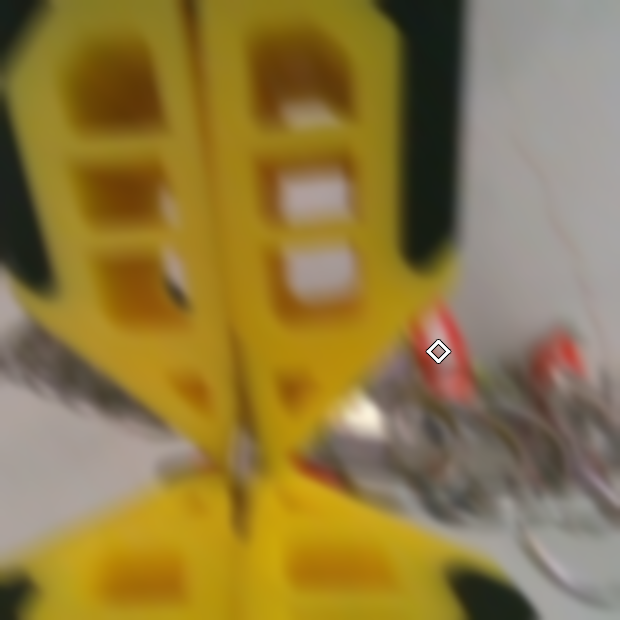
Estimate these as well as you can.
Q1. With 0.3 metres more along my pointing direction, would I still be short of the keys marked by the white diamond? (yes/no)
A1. No

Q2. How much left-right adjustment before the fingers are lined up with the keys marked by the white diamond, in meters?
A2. In the left-right direction, the keys marked by the white diamond is displaced from the claw by 0.07 metres right.

